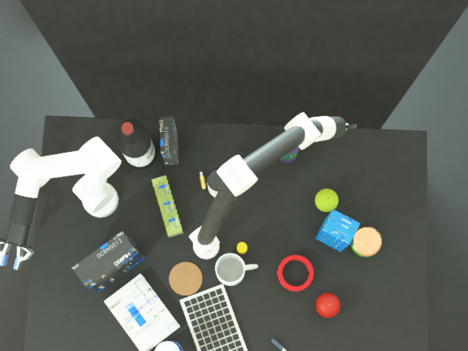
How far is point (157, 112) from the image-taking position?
309.0cm

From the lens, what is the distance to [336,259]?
88.87 inches

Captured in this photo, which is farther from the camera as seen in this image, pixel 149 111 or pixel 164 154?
pixel 149 111

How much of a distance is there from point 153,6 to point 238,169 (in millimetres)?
706

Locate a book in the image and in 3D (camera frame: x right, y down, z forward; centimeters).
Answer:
[142, 314], at (-25.4, 38.3, 219.3)

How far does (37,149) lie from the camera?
3.199 metres

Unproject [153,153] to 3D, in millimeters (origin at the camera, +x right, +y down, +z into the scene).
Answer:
(-228, -63, 2240)

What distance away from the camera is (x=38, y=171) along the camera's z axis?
2.046m

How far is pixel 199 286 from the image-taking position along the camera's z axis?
2239 mm

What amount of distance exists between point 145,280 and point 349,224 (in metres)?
0.600

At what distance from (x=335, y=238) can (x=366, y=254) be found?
16.7 cm

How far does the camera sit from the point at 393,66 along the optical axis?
8.055 ft

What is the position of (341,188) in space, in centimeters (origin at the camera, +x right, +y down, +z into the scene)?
(31.0, 3.7, 229.7)

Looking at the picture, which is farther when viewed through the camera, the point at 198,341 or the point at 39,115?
the point at 39,115

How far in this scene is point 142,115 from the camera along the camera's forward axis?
10.270 ft

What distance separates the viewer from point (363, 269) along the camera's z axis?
225.2 centimetres

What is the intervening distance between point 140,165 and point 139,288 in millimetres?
345
